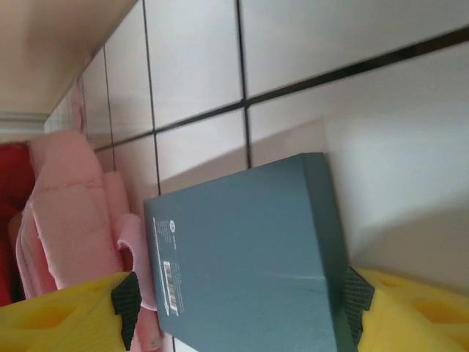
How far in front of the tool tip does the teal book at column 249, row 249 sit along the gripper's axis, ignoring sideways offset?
0.9 inches
